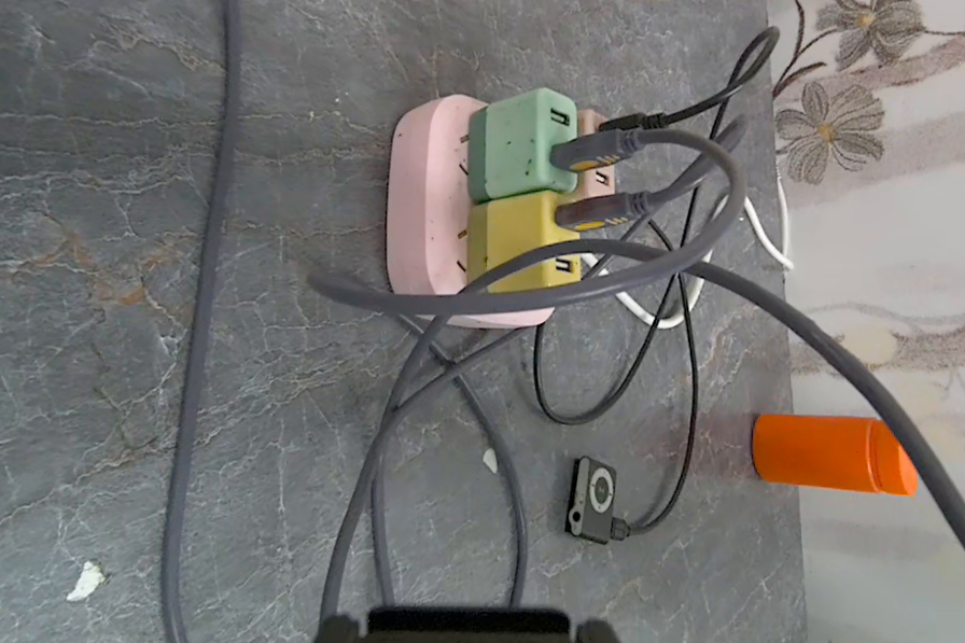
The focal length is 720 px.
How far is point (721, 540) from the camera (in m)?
0.552
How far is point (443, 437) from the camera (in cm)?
34.8
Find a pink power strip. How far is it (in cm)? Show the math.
Pixel: (428, 155)
Edges: (389, 189), (469, 198)
Size in the image = √((469 − 389)² + (198 − 189)²) = 81 px
Physical size ≈ 3.7 cm
Depth = focal length × physical size ÷ size in the image = 720 × 3.7 ÷ 81 = 32.9 cm
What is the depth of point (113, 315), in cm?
24.2
